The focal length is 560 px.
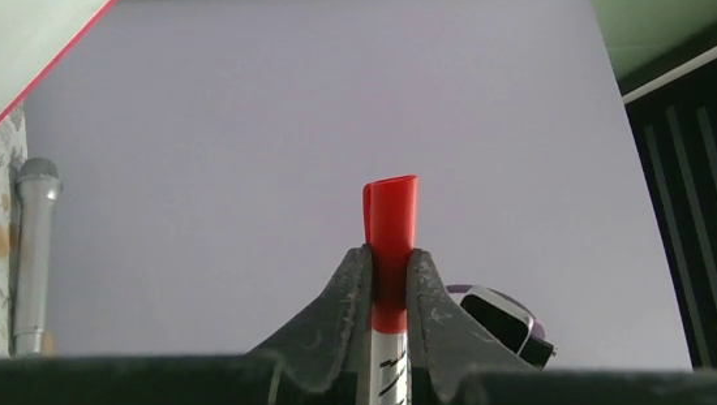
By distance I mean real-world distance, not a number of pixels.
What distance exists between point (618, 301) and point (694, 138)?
2.301m

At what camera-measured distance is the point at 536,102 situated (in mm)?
936

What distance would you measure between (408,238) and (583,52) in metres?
0.961

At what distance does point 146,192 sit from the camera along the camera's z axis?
796 millimetres

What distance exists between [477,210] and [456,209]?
0.035m

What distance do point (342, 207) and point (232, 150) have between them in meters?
0.180

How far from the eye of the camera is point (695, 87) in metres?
2.727

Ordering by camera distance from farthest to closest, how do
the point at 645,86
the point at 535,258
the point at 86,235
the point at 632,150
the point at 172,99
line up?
the point at 645,86 > the point at 632,150 > the point at 535,258 > the point at 172,99 > the point at 86,235

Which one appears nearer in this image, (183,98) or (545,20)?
(183,98)

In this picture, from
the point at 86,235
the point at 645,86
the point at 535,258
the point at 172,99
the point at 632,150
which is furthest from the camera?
the point at 645,86

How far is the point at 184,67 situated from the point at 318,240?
1.058 feet

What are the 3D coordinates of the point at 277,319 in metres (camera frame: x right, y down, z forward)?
(-0.113, 0.165, 0.802)

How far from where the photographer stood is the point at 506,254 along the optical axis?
881mm

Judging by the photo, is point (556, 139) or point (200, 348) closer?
point (200, 348)

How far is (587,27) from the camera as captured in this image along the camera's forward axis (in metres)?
0.983

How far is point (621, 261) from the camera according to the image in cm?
91.8

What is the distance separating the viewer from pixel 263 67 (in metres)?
0.859

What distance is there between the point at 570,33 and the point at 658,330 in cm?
53.8

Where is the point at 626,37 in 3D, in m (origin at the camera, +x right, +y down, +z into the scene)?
(1.222, -0.756, 2.452)

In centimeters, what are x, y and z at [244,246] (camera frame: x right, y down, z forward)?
(-16.0, 6.2, 81.0)

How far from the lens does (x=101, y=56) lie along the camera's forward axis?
81.4 centimetres

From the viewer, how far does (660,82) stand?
2.713 metres
